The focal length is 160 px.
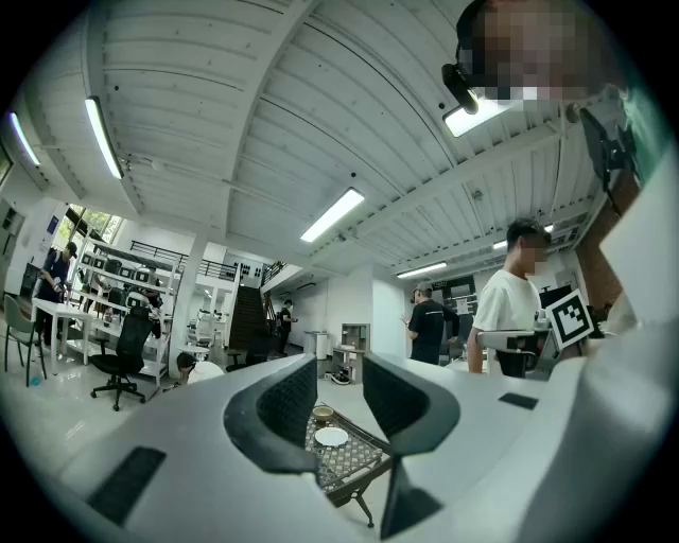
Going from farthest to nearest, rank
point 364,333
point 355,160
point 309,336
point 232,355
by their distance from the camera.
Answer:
point 309,336 → point 364,333 → point 232,355 → point 355,160

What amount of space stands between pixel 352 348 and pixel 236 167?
3.906m

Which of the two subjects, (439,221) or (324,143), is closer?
(324,143)

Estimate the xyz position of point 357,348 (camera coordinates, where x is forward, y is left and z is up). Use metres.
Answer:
(3.591, -0.477, -1.749)

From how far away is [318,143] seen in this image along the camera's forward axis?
4.467 feet

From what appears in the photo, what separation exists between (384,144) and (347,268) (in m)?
3.398

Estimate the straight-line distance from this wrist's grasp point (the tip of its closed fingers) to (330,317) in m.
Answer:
4.876

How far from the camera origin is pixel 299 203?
222.7cm

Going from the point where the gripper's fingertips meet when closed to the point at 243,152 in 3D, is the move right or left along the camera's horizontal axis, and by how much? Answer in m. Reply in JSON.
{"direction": "left", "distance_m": 1.055}

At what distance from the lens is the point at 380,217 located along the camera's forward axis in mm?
2275

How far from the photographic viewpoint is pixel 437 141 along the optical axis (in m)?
1.180

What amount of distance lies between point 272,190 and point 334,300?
11.772ft

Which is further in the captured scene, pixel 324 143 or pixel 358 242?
pixel 358 242

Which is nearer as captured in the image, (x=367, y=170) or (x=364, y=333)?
(x=367, y=170)

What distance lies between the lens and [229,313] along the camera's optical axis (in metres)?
4.168

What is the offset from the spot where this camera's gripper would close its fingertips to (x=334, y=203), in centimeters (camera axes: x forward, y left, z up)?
(157.7, 3.2, 85.1)

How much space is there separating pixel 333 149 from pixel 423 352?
2281 mm

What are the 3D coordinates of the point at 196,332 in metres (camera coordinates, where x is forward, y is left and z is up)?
(2.401, 2.691, -1.110)

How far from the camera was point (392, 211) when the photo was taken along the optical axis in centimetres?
211.1

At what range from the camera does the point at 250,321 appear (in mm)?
5707

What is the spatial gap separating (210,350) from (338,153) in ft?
16.377

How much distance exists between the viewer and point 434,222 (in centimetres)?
241.3

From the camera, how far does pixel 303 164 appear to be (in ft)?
5.290

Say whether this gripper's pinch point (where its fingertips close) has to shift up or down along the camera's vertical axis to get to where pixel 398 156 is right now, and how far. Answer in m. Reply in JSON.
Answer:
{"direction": "up", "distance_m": 1.336}

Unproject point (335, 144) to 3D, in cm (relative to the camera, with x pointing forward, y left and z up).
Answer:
(136.8, 1.1, 132.7)

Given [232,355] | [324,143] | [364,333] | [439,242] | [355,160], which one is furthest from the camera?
[364,333]

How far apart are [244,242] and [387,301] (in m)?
3.694
